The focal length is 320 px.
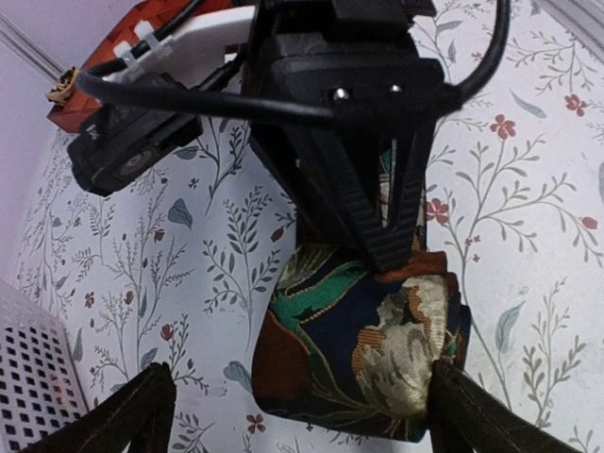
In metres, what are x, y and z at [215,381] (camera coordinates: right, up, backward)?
(-0.050, -0.095, -0.172)

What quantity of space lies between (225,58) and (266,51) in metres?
0.03

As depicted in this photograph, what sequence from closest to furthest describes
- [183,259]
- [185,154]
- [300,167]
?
[300,167]
[183,259]
[185,154]

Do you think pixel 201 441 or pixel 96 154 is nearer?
pixel 96 154

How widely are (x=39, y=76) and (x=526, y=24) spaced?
82.1 cm

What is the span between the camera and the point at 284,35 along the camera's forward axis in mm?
88

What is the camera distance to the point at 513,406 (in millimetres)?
110

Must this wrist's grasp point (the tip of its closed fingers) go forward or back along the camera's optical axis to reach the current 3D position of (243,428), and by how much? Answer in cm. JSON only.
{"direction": "forward", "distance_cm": 6.1}

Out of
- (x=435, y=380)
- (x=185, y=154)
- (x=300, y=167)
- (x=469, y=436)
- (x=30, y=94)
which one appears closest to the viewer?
(x=469, y=436)

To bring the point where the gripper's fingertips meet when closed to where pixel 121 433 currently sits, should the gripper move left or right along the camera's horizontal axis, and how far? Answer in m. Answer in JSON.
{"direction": "left", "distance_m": 0.045}

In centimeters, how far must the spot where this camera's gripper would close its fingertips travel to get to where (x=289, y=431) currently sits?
7.9

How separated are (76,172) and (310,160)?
0.280ft

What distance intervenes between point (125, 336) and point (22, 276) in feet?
0.91

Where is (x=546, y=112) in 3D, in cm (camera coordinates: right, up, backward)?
(15.9, 7.0, -15.7)

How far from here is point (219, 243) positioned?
211 mm

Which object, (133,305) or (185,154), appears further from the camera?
(185,154)

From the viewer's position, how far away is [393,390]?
0.09 meters

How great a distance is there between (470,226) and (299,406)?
122 millimetres

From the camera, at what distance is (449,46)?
20.5 centimetres

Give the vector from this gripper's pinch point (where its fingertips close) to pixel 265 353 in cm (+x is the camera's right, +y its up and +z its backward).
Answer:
(-1.2, 0.4, -1.5)

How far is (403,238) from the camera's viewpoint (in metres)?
0.11

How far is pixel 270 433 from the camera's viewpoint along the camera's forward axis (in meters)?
0.15

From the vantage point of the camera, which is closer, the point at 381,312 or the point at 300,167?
the point at 381,312

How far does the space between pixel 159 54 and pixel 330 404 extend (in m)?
0.14

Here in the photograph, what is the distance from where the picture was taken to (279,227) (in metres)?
0.20

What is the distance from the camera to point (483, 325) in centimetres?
13.2

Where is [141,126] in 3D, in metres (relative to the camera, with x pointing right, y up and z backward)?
(-0.055, 0.033, -0.099)
